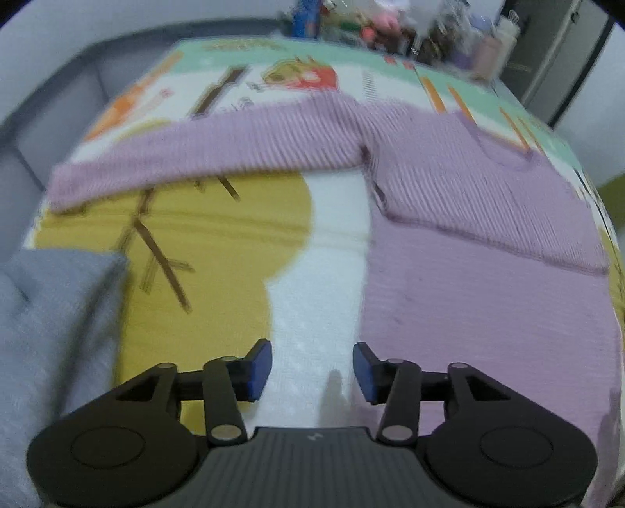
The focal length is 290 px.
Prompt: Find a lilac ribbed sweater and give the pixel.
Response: <449, 273>

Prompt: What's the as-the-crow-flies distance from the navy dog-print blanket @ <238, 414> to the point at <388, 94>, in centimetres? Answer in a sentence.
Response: I can't see the navy dog-print blanket here.

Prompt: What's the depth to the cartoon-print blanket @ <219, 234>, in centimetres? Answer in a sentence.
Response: Its depth is about 25 centimeters.

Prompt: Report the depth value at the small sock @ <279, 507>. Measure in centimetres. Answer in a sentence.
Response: I can't find the small sock in this picture.

